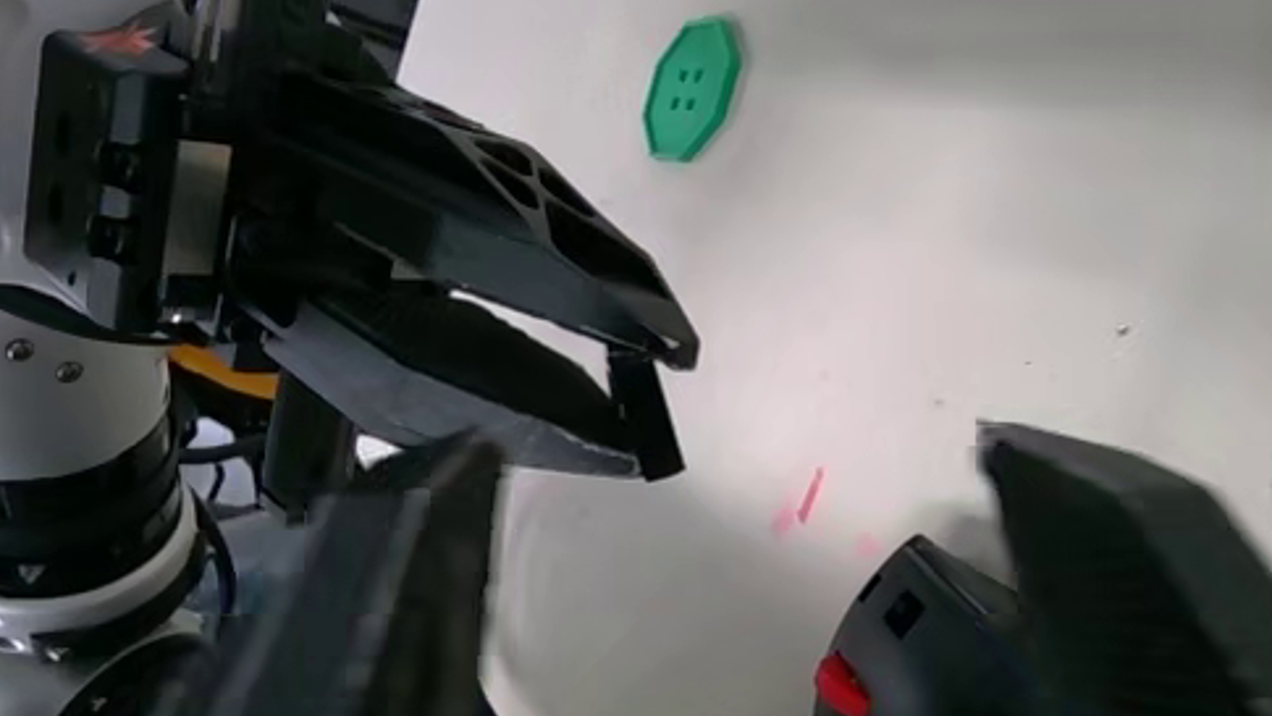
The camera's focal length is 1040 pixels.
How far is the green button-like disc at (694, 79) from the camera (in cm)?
31.9
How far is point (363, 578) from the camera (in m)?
0.069
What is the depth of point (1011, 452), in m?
0.093
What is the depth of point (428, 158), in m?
0.139
